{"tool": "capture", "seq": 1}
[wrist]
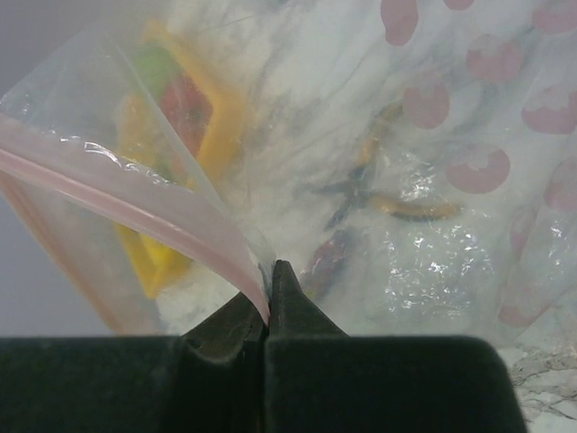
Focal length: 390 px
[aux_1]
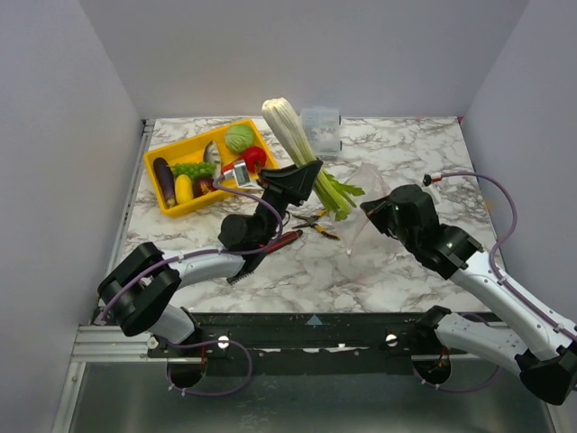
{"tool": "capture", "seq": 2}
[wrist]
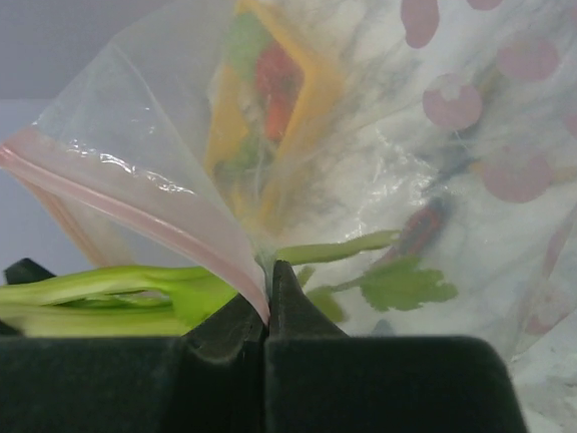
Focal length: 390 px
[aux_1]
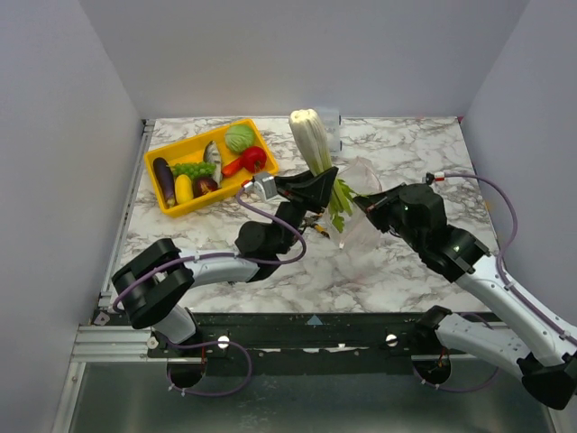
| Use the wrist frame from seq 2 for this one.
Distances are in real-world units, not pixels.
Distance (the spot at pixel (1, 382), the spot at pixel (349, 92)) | 0.500 m |
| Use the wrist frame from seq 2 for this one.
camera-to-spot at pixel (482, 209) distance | 0.354 m |
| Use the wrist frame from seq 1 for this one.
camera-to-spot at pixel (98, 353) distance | 0.033 m |
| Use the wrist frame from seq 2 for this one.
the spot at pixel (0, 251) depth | 0.694 m |
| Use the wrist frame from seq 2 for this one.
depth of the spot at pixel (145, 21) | 0.680 m |
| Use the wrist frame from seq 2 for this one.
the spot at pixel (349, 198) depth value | 0.513 m |
